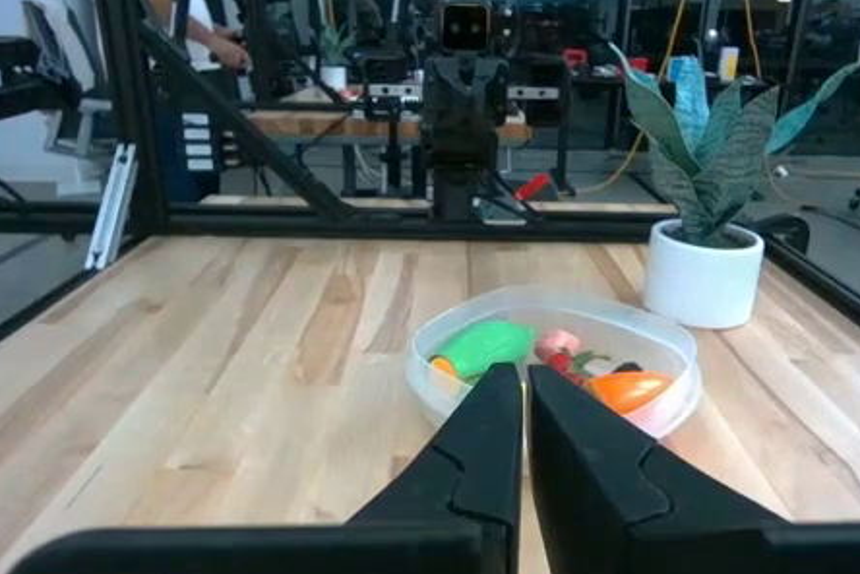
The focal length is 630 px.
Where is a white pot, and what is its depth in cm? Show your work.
Position in the image: (702, 282)
Edges: (648, 267), (758, 282)
Size in pixels = √((758 − 648)² + (282 − 267)²) = 111 px
Physical size ≈ 9.3 cm
Depth = focal length × physical size / size in pixels = 630 × 9.3 / 111 = 52.8 cm
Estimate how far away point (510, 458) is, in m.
0.072
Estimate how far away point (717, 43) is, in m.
4.094
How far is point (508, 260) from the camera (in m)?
0.693
